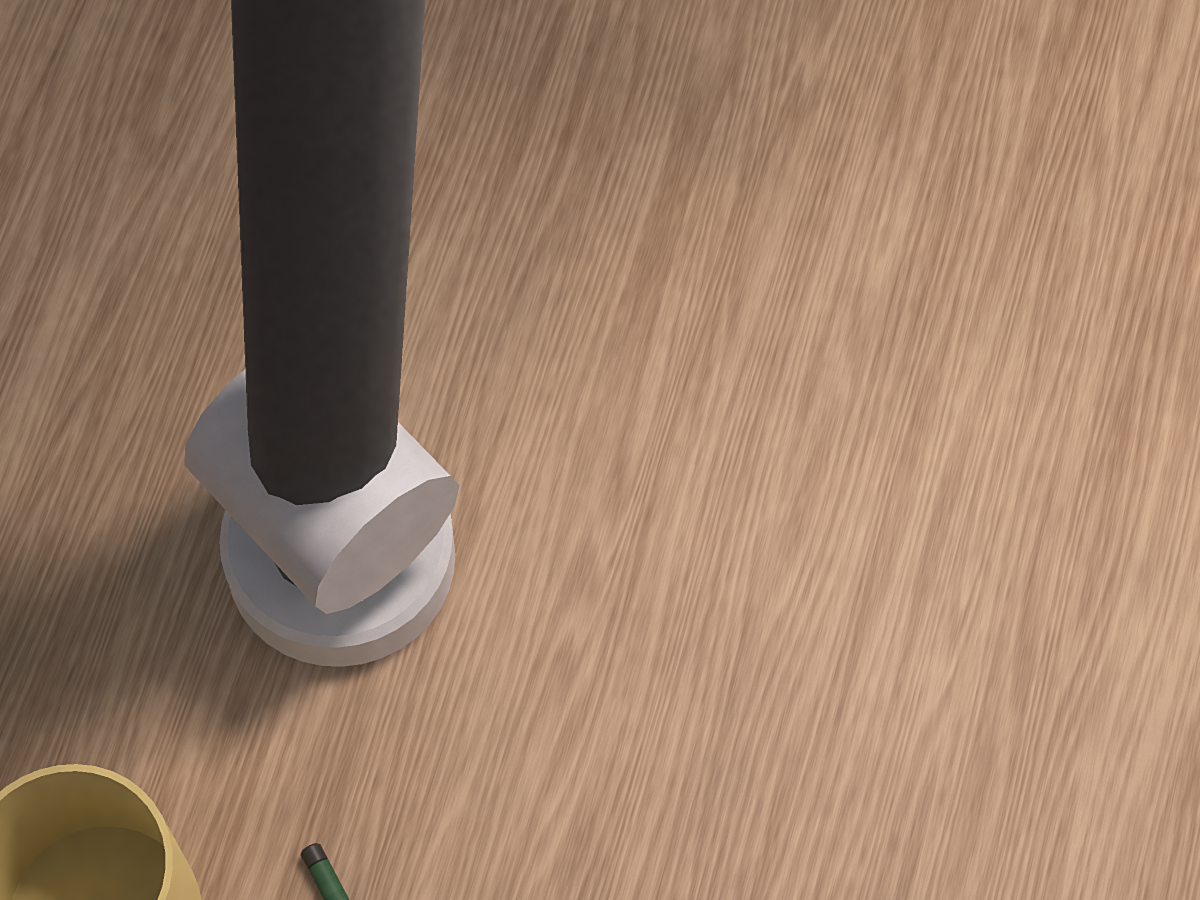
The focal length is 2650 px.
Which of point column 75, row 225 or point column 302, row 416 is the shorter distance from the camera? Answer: point column 302, row 416
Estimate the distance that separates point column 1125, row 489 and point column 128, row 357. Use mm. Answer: 482
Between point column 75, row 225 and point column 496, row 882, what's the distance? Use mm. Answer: 393
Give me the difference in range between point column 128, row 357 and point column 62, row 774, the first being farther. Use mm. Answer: 173
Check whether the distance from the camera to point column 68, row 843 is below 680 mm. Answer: no
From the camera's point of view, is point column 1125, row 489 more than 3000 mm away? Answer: no
